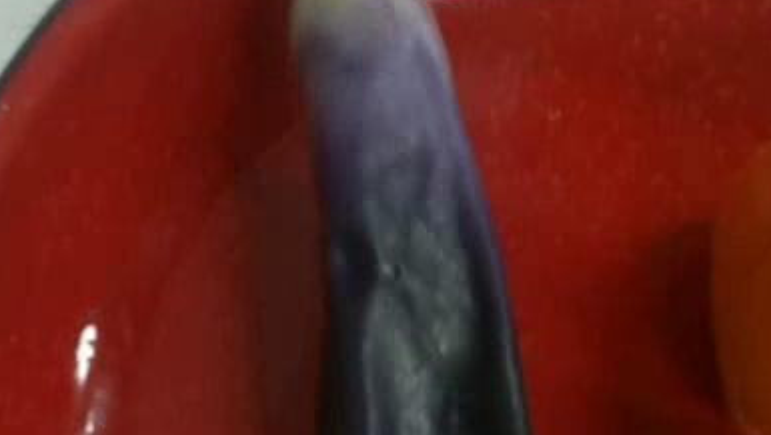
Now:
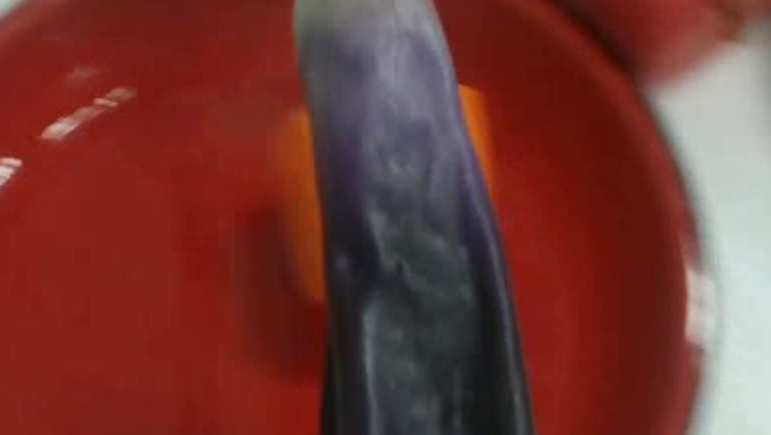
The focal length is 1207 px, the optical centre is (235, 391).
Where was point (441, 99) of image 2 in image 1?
moved
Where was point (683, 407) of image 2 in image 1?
out of view
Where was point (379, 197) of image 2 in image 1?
moved
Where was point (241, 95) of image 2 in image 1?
[662, 63]
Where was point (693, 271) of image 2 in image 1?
out of view
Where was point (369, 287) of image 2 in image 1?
moved
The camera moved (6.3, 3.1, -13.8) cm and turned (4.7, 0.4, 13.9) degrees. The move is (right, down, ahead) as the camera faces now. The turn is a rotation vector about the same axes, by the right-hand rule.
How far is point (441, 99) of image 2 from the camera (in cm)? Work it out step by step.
Match in image 1: it moved, so can't triangulate
Depth by eye ≈ 17.6 cm
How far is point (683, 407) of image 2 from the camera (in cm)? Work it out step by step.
Match in image 1: out of view, so can't triangulate
Depth by eye ≈ 29.7 cm
